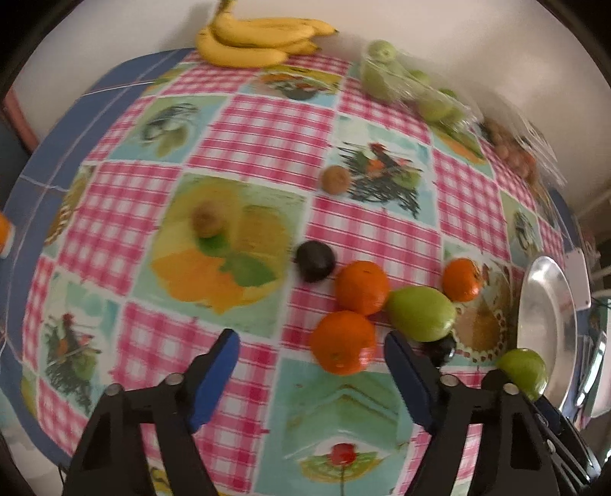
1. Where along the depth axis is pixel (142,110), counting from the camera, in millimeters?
Maybe 194 millimeters.
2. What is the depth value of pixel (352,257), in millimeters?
About 175 millimeters from the camera.
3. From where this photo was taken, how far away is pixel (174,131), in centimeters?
Looks like 18.8 centimeters.
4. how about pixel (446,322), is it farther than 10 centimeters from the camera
Yes.
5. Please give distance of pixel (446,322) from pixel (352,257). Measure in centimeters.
Straight line: 8.5 centimeters.
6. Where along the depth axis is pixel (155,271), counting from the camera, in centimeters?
I'd say 14.9 centimeters.
